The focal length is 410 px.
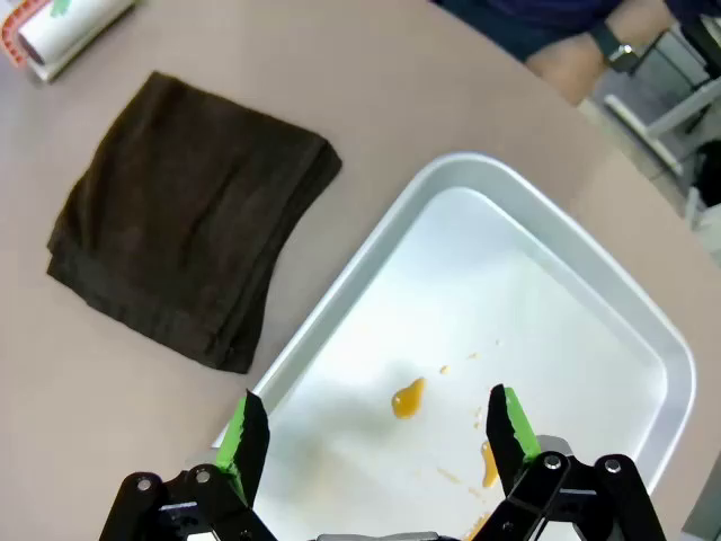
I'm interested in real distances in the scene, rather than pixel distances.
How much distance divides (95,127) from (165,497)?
0.921 feet

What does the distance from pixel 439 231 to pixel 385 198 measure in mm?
41

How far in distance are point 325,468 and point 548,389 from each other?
0.159 m

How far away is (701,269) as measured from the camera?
296 millimetres

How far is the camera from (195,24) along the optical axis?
0.883 ft

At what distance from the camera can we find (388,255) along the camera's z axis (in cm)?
25.4

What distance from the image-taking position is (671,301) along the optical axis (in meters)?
0.285

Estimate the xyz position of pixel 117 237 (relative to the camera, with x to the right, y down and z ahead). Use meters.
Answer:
(-0.156, -0.027, 0.226)

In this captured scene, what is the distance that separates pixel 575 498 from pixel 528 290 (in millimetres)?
205

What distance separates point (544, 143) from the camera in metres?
0.289

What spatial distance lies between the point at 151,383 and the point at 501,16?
0.455 metres

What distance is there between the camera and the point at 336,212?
0.849 feet

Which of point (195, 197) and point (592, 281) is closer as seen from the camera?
point (195, 197)

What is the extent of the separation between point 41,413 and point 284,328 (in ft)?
0.624

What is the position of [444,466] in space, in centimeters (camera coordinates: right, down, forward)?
(5.2, 12.0, 24.2)

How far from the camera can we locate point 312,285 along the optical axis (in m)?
0.250

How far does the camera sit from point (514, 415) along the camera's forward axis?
111 millimetres

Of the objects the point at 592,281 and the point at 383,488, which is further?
the point at 592,281

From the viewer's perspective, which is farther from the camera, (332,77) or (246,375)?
(332,77)

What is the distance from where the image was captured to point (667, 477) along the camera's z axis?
0.261 m

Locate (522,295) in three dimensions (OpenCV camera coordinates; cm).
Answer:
(10.8, 1.1, 26.7)
